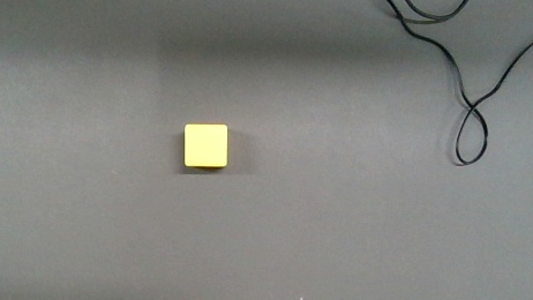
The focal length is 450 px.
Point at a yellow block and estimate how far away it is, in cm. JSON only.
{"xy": [205, 140], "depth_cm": 53.8}
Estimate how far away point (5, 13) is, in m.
0.571
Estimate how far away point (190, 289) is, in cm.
60.8
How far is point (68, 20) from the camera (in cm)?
57.0
